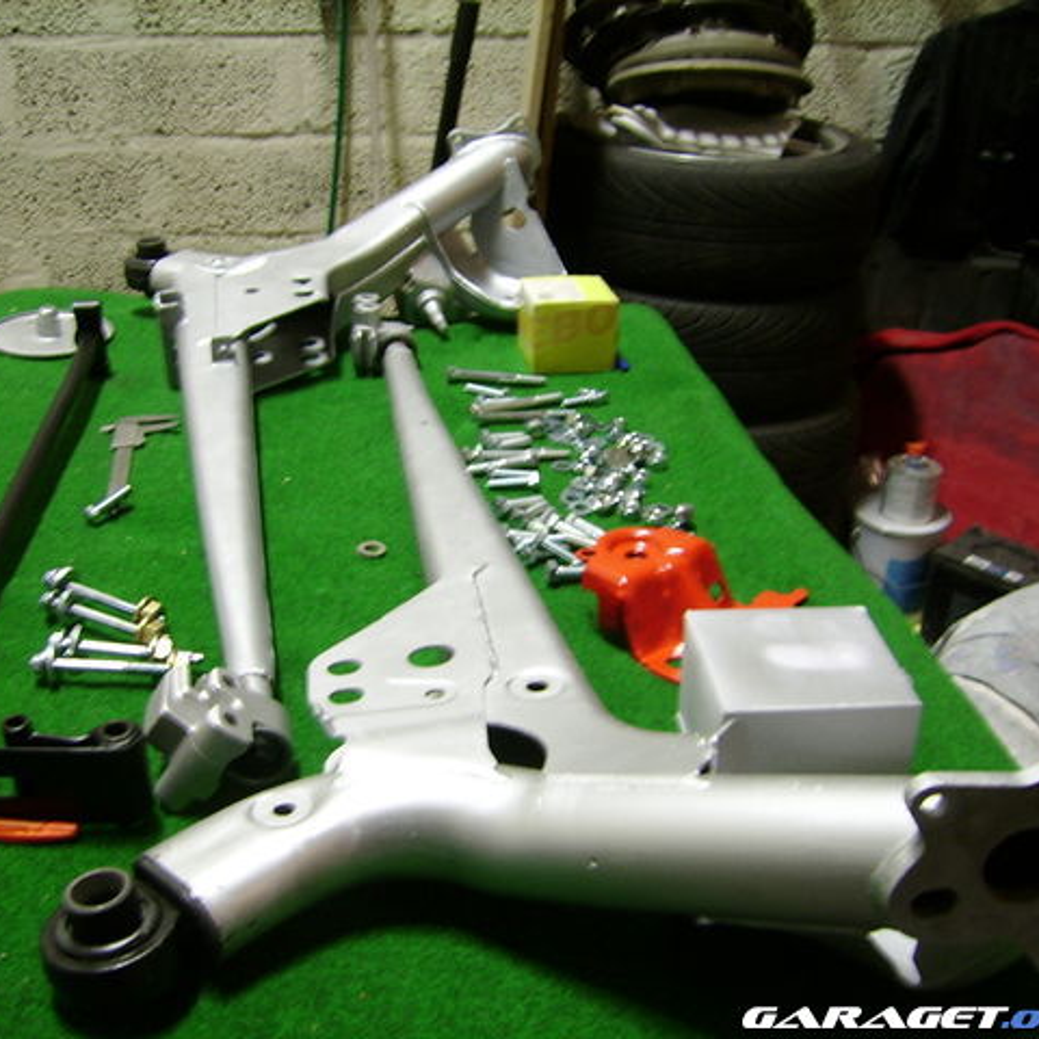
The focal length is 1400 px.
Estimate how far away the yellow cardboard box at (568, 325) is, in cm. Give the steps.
Edge pixels: (517, 325), (618, 325)
True size ≈ 12.3 cm
Size in pixels = 618 - 517 = 101 px
Depth = focal length · true size / size in pixels = 1400 · 12.3 / 101 = 170.5 cm
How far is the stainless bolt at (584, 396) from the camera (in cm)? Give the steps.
Edge pixels: (562, 400), (608, 395)
True size ≈ 5.1 cm
Size in pixels = √((608 - 562)² + (400 - 395)²) = 46 px
Depth = focal length · true size / size in pixels = 1400 · 5.1 / 46 = 155.2 cm
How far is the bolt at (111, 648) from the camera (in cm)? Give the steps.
Edge pixels: (49, 640), (174, 646)
True size ≈ 9.9 cm
Size in pixels = √((174 - 49)² + (646 - 640)²) = 125 px
Depth = focal length · true size / size in pixels = 1400 · 9.9 / 125 = 110.9 cm
